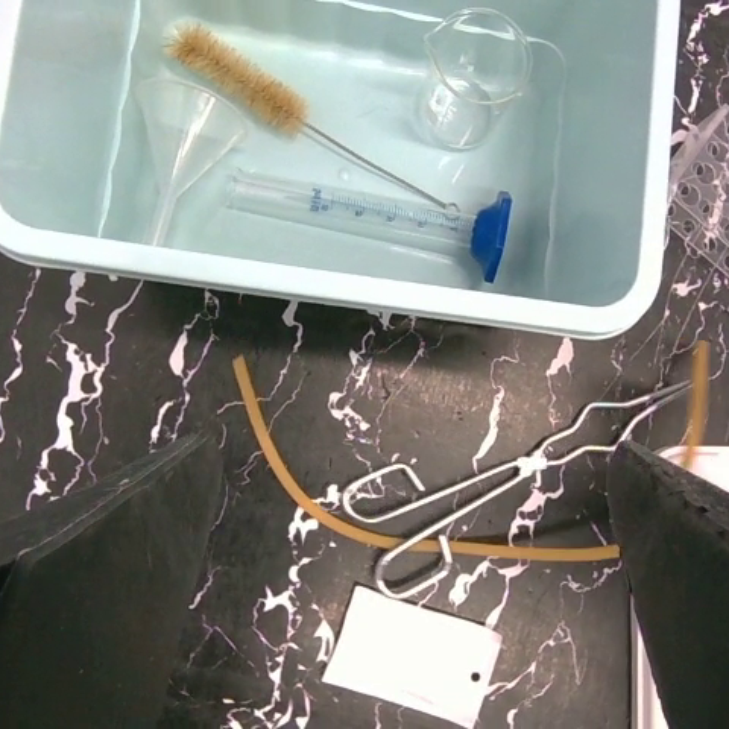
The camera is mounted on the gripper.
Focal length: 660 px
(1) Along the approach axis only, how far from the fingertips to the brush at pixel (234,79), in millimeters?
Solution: 307
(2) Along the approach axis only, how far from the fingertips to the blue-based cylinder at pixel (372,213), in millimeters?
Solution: 258
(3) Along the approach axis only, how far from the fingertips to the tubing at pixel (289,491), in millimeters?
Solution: 116
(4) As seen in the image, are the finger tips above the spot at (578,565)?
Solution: yes
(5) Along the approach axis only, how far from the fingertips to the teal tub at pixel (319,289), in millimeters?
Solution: 114
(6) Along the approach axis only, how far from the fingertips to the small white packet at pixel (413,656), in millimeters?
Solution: 39
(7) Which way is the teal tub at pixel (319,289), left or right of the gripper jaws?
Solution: left
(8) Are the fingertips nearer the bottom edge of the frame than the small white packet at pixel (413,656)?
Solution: no
